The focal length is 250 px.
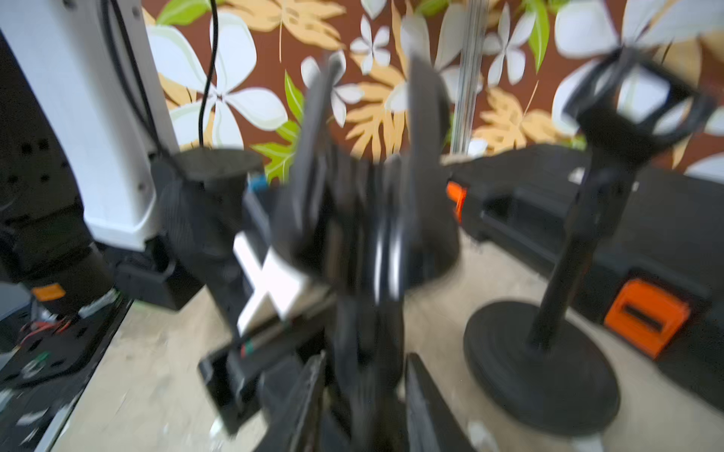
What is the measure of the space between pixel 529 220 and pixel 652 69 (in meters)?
0.233

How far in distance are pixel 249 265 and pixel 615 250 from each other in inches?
11.51

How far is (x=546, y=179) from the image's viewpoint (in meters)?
0.346

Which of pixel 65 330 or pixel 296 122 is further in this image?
pixel 296 122

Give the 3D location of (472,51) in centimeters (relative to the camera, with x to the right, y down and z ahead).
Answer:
(27.7, -40.5, 62.9)

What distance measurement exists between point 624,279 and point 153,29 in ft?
2.364

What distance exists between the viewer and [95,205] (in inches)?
7.24

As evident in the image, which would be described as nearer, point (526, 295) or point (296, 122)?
point (526, 295)

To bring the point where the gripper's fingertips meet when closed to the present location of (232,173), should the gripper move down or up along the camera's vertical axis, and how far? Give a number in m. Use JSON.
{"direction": "up", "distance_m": 0.082}

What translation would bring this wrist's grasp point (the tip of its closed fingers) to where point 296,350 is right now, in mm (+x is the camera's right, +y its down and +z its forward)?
(-36, 14, 45)

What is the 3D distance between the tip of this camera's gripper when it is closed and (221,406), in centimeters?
8.9

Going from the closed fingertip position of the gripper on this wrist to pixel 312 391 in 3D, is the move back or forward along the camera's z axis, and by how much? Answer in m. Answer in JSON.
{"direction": "back", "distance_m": 0.020}

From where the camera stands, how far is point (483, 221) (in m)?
0.334

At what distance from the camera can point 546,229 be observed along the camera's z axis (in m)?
0.303

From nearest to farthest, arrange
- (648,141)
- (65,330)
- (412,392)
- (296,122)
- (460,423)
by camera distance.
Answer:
(412,392) → (648,141) → (460,423) → (65,330) → (296,122)

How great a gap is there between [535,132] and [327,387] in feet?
2.079

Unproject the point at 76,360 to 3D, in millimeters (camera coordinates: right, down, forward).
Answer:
(-280, 124, 249)

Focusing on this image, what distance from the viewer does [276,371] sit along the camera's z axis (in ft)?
0.422

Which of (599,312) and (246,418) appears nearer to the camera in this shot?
(246,418)

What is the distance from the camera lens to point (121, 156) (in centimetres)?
16.4

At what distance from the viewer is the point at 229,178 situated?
16.0 centimetres

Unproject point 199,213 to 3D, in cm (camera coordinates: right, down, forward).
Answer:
(-10.3, -0.7, 16.2)

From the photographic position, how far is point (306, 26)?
20.25 inches

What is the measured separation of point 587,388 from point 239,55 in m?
0.664

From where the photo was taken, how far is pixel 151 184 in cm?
17.9

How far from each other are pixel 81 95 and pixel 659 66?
29.9 centimetres

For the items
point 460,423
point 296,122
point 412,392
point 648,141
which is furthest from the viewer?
point 296,122
